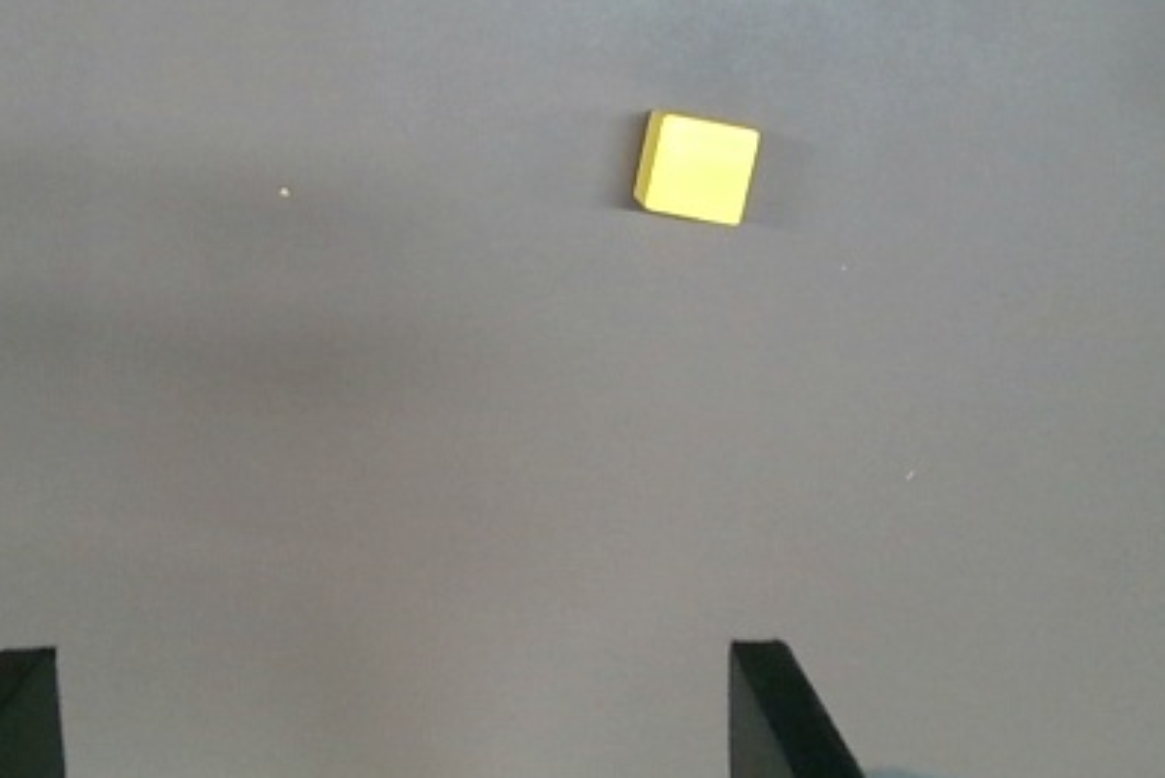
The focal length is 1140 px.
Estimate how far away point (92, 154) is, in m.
0.63
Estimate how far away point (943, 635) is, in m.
0.67
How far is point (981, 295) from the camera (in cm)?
63.1
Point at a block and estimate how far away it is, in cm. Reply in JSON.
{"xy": [696, 168], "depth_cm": 57.7}
